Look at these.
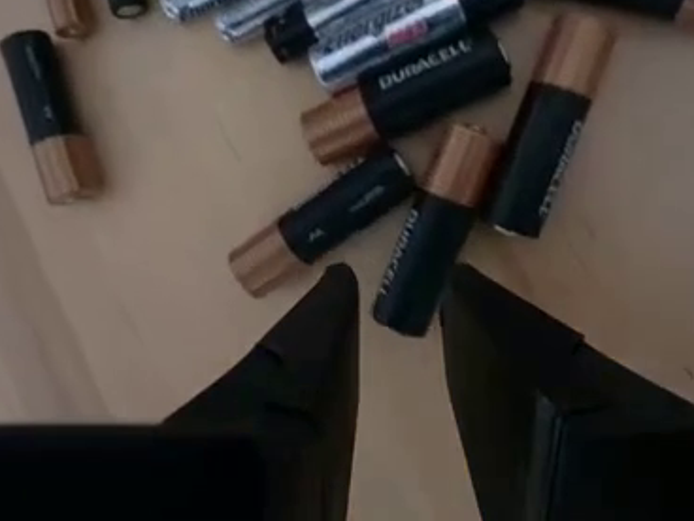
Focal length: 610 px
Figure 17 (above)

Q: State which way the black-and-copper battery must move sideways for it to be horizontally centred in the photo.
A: Right.
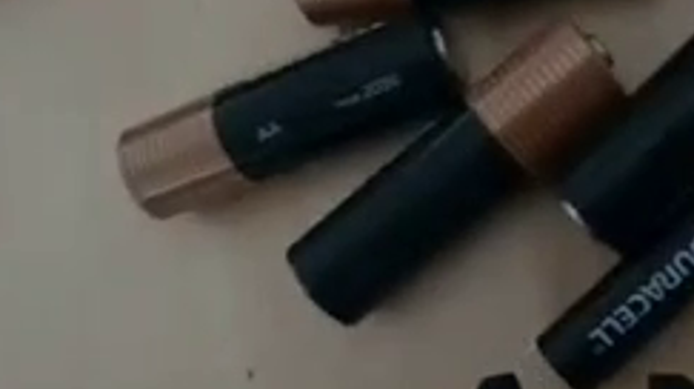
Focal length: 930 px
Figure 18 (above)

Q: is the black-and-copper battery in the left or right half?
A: Right.
